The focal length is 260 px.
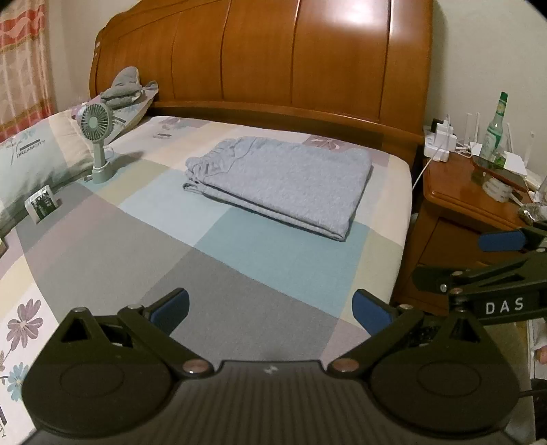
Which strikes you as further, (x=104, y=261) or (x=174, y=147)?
(x=174, y=147)

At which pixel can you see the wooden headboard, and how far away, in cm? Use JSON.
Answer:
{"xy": [273, 58], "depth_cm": 62.6}

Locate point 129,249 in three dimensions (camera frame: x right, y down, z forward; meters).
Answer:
(-0.236, 0.031, 0.379)

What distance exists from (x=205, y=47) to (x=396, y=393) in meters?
0.971

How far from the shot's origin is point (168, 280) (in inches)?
13.13

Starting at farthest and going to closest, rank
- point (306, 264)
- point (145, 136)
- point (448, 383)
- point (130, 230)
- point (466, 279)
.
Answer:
point (145, 136), point (130, 230), point (306, 264), point (466, 279), point (448, 383)

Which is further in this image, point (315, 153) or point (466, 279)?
point (315, 153)

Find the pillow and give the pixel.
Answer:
[30,161]

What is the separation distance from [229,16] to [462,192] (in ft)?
2.773

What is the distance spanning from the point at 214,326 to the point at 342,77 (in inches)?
25.35

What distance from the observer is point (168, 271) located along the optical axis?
347 mm

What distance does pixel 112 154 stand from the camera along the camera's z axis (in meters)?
0.682

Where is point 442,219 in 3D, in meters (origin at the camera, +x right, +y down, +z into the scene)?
(0.381, -0.025, 0.476)

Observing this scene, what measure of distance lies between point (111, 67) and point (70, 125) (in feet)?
2.227

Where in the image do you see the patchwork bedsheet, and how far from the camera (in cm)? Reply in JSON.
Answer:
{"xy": [266, 260], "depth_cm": 36.0}

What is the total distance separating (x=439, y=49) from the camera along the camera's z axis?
490mm

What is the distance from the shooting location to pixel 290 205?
1.337ft

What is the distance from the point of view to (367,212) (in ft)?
1.422

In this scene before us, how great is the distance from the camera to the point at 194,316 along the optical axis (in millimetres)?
293

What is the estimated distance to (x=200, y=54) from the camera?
0.721 metres
